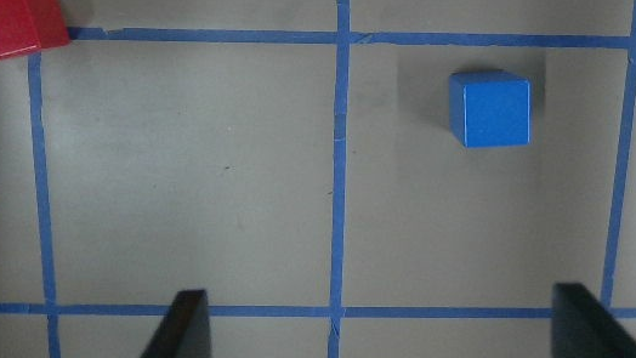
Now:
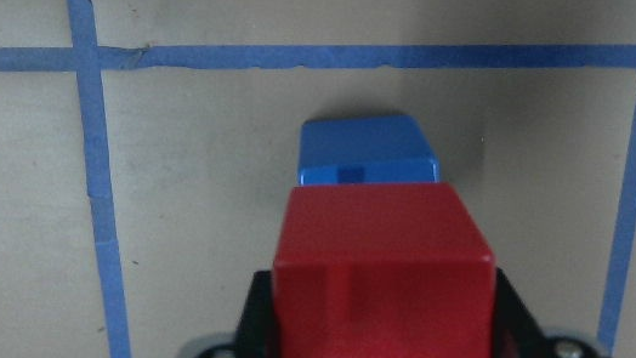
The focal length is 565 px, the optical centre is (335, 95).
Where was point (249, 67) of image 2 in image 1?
[424, 44]
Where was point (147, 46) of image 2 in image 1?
[374, 32]
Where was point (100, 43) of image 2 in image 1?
[351, 30]
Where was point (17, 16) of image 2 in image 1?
[312, 15]
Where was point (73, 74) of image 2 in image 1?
[335, 45]
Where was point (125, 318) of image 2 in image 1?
[344, 186]
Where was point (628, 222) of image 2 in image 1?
[625, 137]
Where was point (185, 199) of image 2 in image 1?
[384, 116]
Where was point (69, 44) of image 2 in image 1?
[336, 30]
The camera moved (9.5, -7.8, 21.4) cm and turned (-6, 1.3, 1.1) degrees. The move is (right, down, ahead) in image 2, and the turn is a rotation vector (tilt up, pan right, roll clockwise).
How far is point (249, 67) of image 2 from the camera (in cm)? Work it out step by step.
Same point in image 1: (424, 44)
Lens distortion: small
With the camera's turn undone = (424, 44) rotated by (6, -1.3, -1.1) degrees = (411, -18)
Parallax in x = 411 - 249 = 162 px
Pixels from centre = 411 - 335 = 76 px
Depth = (focal length * move right - pixels from centre * move ahead) / parallax = (565 * 9.5 - 76 * 21.4) / 162 = (5367.5 - 1626.4) / 162 = 3741.1 / 162 = 23.1 cm
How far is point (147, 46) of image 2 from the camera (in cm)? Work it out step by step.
Same point in image 1: (374, 32)
Lens distortion: small
With the camera's turn undone = (374, 32) rotated by (6, -1.3, -1.1) degrees = (360, -29)
Parallax in x = 360 - 147 = 213 px
Pixels from centre = 360 - 335 = 25 px
Depth = (focal length * move right - pixels from centre * move ahead) / parallax = (565 * 9.5 - 25 * 21.4) / 213 = (5367.5 - 535) / 213 = 4832.5 / 213 = 22.7 cm
